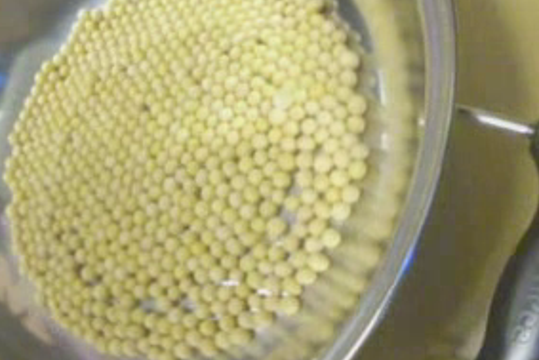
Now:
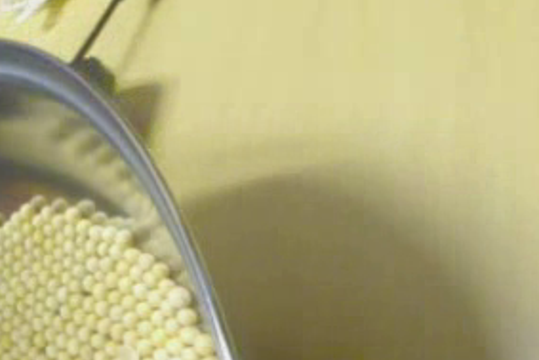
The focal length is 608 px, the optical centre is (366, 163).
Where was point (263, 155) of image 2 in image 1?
hidden
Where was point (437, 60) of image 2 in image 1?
out of view
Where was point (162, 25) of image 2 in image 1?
out of view
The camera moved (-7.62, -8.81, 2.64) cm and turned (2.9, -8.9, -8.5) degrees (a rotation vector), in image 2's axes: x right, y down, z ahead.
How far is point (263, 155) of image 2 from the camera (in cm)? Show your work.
In image 1: hidden, so can't triangulate
Depth by eye ≈ 31.7 cm
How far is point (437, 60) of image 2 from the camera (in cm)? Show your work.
In image 1: out of view, so can't triangulate
Depth by eye ≈ 30.2 cm
